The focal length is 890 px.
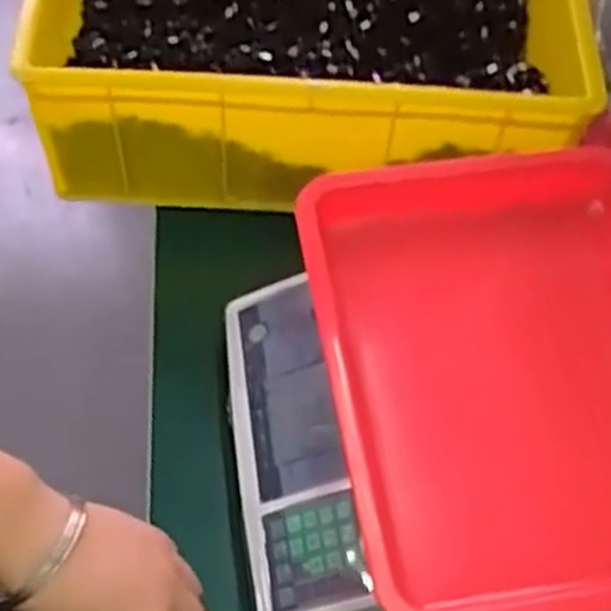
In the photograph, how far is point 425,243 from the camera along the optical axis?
677 mm

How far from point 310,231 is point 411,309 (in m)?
0.097

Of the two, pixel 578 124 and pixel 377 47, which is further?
pixel 377 47

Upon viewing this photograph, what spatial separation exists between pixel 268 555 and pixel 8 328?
1611 mm

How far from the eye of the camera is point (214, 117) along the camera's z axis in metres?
0.745

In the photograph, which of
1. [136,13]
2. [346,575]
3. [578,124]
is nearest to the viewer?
[346,575]

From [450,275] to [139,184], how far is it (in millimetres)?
312

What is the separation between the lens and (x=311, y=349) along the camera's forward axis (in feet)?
2.208

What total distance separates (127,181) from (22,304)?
1.343 meters

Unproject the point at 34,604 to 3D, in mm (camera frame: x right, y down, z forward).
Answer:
(-134, 148, 429)

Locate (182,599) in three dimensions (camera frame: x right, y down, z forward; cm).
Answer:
(-6.7, 15.9, 47.3)

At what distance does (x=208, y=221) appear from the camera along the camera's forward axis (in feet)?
2.713

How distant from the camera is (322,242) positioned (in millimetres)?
678

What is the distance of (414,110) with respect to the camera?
732mm

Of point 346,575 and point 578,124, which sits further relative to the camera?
point 578,124

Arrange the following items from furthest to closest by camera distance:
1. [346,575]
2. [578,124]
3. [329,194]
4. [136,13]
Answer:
[136,13]
[578,124]
[329,194]
[346,575]

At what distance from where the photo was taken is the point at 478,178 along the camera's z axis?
2.221 feet

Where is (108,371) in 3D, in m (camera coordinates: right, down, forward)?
(-0.460, 0.154, 2.054)

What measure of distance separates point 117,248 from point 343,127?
128.5 cm

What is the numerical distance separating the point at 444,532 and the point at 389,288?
18.4 cm

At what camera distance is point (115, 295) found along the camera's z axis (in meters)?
2.004

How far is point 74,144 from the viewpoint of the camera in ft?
2.549

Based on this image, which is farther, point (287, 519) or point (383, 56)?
point (383, 56)
